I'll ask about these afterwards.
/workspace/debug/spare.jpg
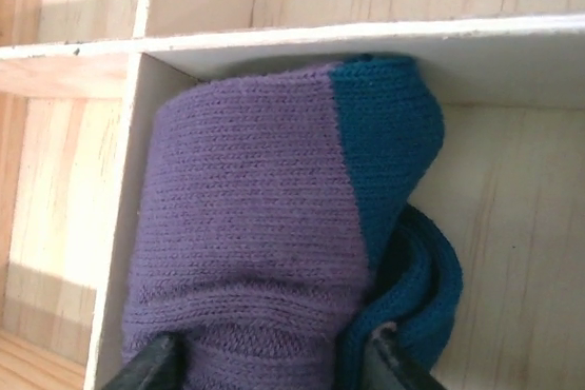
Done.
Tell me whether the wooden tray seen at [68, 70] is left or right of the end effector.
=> Left
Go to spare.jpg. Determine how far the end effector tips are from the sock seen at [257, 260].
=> Around 35 mm
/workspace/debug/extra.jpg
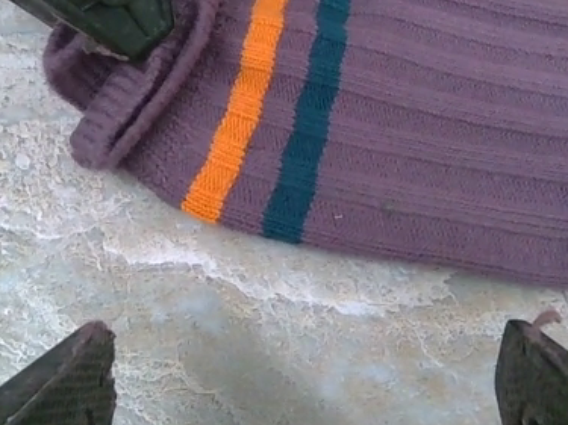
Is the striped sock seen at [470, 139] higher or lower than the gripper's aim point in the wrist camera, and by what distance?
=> Up: 8 mm
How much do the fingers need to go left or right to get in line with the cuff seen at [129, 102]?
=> Left: 42 mm
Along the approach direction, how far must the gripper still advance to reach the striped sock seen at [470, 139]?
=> Around 64 mm
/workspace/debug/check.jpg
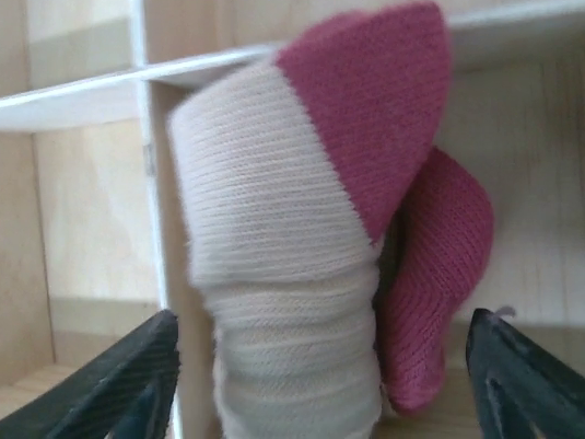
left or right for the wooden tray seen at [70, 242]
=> Left
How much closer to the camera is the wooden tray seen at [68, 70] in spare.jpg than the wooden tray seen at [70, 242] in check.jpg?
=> 70 mm
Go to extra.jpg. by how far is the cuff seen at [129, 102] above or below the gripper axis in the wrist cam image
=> Up: 19 mm
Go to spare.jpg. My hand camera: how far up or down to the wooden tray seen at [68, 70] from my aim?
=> Up: 54 mm
